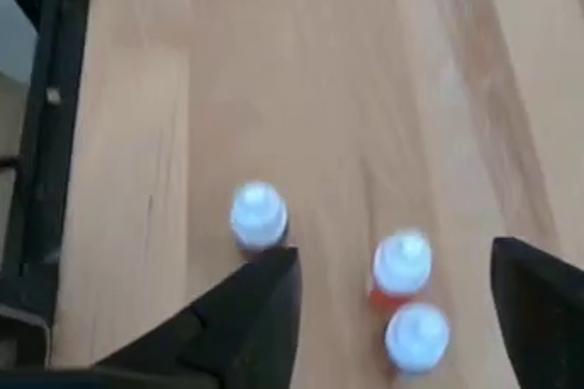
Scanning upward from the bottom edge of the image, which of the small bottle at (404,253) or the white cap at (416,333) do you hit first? the white cap
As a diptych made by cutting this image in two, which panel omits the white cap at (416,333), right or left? left
